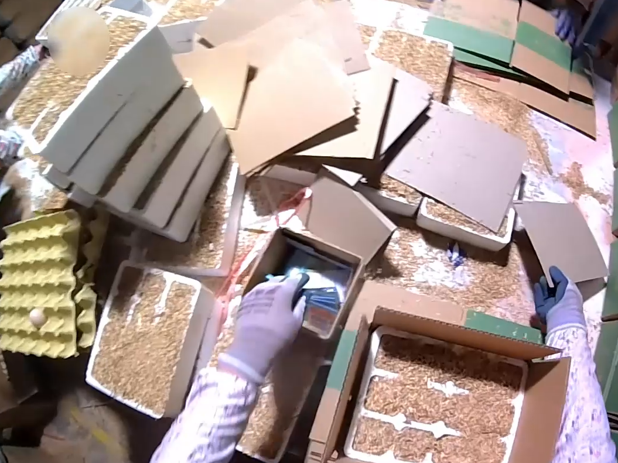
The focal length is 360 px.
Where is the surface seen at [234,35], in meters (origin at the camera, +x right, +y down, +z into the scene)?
(-0.170, -0.439, 0.703)

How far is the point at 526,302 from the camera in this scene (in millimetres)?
634

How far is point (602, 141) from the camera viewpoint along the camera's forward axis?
747 millimetres

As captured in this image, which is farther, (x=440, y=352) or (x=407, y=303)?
(x=407, y=303)

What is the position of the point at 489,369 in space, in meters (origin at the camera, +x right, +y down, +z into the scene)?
(0.252, 0.189, 0.432)

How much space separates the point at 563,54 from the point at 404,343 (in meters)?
0.97

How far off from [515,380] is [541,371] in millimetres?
46

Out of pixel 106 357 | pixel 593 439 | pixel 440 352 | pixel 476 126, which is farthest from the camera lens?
pixel 476 126

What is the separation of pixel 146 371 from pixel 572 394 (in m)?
0.64

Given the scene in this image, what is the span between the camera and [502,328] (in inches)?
20.92

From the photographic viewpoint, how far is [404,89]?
673mm

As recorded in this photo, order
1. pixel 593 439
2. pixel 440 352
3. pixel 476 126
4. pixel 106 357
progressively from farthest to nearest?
pixel 476 126 → pixel 106 357 → pixel 440 352 → pixel 593 439

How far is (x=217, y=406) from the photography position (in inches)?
13.49

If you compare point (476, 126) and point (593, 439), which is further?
point (476, 126)

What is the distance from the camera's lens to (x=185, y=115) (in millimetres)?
575

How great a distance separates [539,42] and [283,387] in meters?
1.07

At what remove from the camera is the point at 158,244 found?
69.2 cm

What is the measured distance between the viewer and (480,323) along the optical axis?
541 mm

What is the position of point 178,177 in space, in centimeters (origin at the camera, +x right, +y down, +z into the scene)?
(-23.3, -10.0, 61.2)

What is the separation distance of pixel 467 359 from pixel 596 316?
1.518ft

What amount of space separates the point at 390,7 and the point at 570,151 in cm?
67.9

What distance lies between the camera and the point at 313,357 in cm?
57.1
